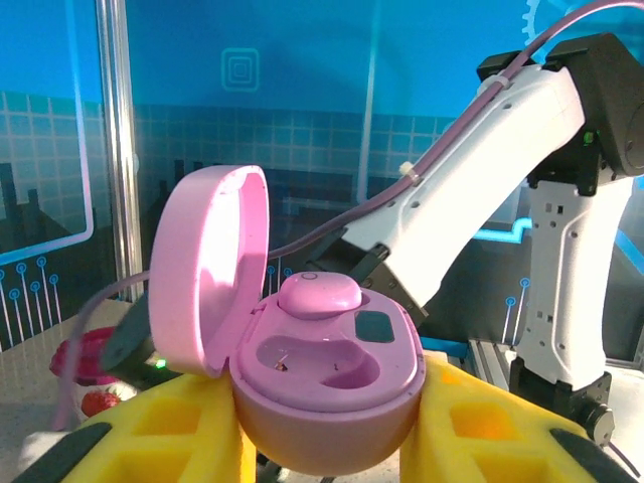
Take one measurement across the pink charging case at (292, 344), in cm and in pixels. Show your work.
True size ≈ 5.9 cm
Opposite edges: (162, 215), (397, 447)
Apparent size = √((397 - 162)² + (447 - 215)²) = 330 px
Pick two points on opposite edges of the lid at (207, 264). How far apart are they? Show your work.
True size ≈ 3.9 cm
Opposite edges: (194, 373), (220, 166)
Apparent size = √((220 - 194)² + (373 - 166)²) = 209 px
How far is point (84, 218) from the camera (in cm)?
75.7
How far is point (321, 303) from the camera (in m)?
0.09
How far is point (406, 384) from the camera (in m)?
0.07
